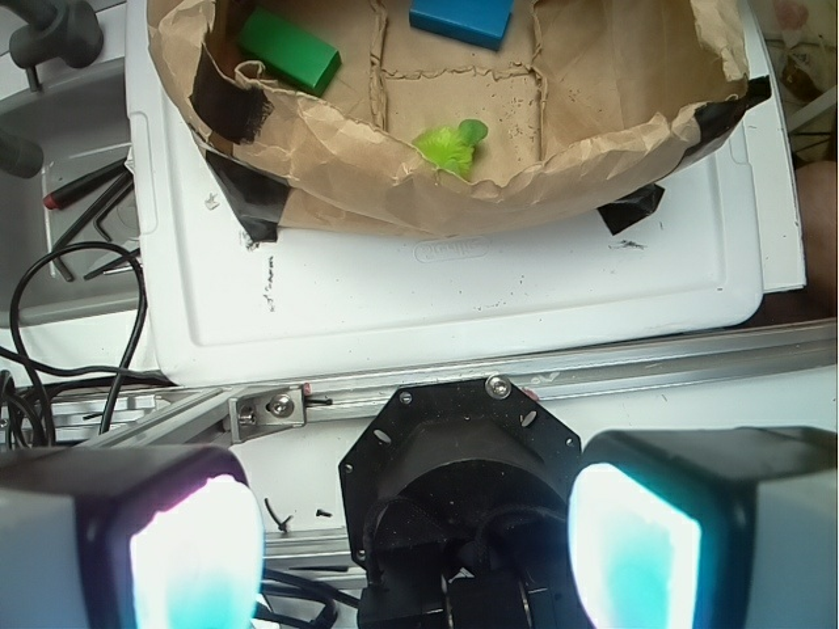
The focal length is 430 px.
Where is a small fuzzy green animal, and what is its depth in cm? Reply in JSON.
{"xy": [447, 147], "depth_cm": 25.0}
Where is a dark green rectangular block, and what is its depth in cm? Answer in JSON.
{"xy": [292, 53], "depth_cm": 26.9}
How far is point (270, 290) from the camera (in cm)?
28.6
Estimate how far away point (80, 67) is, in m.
0.296
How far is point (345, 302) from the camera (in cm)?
28.5
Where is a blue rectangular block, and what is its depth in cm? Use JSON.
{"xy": [476, 22], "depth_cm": 26.7}
